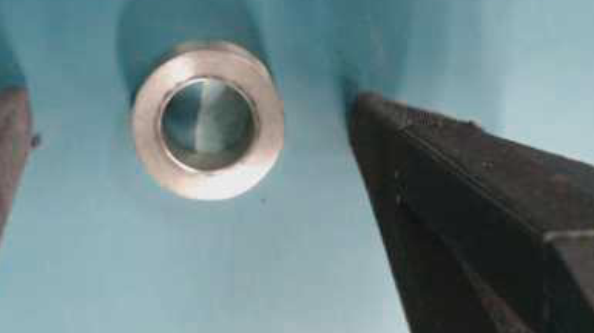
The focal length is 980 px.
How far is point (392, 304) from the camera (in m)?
0.171
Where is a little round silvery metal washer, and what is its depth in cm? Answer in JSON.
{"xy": [219, 68], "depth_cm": 15.7}
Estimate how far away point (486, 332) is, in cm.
12.8
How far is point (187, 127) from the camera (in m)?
0.164
